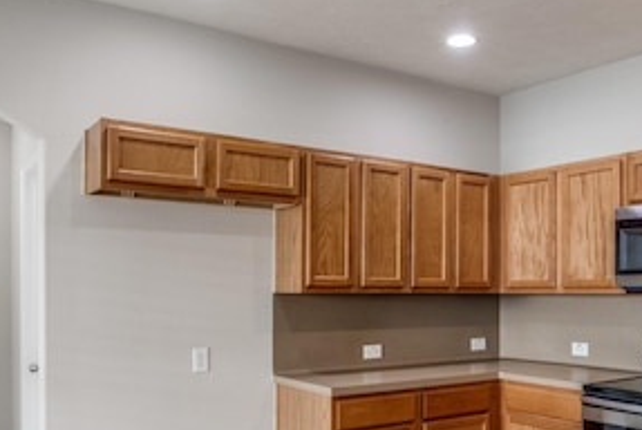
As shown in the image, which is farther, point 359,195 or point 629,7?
point 359,195

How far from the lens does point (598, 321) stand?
4024 mm

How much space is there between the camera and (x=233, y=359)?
373 cm

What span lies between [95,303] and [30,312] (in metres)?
1.10

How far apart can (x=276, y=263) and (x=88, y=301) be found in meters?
1.01

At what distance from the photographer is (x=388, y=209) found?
4022 mm

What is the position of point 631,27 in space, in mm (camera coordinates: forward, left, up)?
(3523, -1629, 967)

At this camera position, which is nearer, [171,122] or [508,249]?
[171,122]

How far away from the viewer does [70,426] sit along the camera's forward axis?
10.8 ft

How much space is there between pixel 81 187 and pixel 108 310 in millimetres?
595

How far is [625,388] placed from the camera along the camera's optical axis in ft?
10.4

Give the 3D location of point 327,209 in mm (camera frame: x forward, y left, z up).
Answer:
(3804, -53, 20)

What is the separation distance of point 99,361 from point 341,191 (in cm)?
152

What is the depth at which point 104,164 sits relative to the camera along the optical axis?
10.6 feet

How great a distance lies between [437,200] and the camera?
4225mm

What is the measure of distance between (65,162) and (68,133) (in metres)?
0.14

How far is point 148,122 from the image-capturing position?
3615mm

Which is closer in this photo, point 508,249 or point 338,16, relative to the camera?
point 338,16

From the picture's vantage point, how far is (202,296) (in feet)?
12.1

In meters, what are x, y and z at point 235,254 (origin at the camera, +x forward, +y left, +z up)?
(3.81, 0.44, -0.22)

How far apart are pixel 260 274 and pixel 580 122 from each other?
2205 mm
